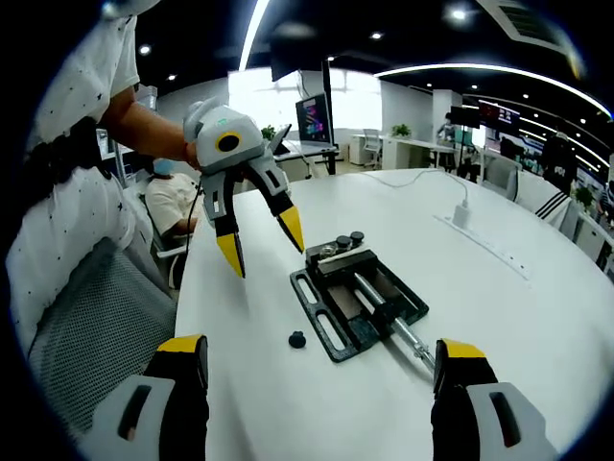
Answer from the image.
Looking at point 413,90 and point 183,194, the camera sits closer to point 183,194.
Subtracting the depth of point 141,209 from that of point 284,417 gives -20.6 inches.
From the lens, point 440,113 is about 144.6 inches away.
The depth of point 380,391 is 5.8 inches.
